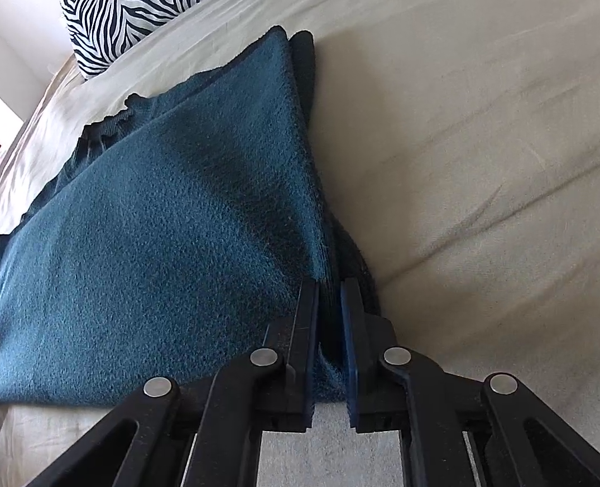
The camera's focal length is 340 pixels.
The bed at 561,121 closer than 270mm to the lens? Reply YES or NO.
YES.

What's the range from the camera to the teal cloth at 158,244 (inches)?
About 7.2in.

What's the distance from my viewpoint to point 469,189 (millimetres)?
About 129mm.

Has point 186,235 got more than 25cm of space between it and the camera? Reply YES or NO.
NO.

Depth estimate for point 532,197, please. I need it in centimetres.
About 11.4cm.

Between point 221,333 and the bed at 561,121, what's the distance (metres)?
About 0.180m.

